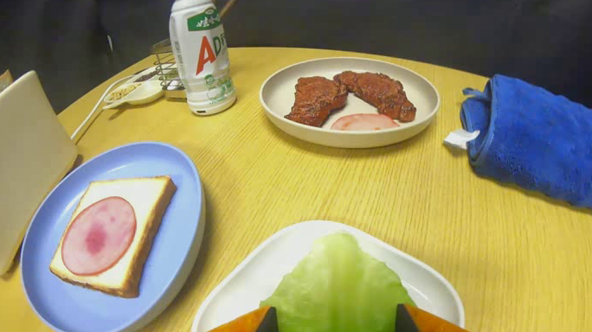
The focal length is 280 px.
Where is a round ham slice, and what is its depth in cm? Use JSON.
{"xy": [364, 120], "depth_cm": 28.1}
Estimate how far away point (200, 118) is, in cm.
31.3
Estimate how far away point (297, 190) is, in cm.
22.9
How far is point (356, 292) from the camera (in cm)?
14.9
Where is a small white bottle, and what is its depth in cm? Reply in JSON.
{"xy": [199, 42], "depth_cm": 22.9}
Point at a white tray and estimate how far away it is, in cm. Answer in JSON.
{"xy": [248, 284], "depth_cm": 16.5}
